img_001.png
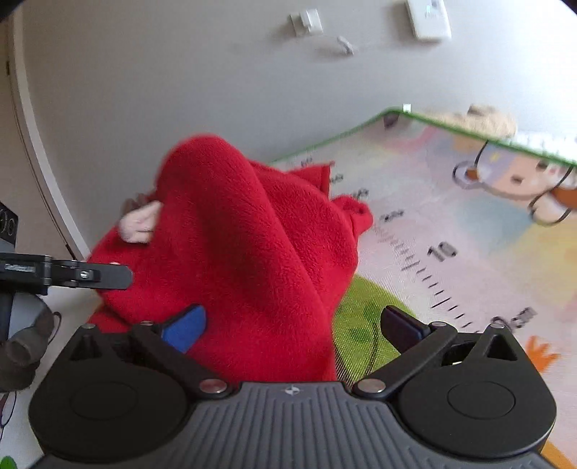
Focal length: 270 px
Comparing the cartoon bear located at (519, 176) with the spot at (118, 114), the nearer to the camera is the cartoon bear located at (519, 176).
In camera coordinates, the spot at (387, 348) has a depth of 0.182 m.
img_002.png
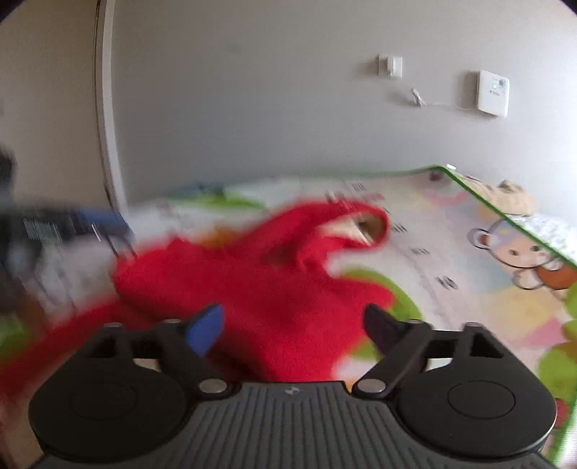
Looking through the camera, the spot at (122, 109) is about 1.157 m away.
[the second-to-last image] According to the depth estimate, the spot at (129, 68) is 0.789 m from the camera.
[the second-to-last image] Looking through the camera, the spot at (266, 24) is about 0.688 m away.
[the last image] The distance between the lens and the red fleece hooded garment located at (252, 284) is 0.274 m.
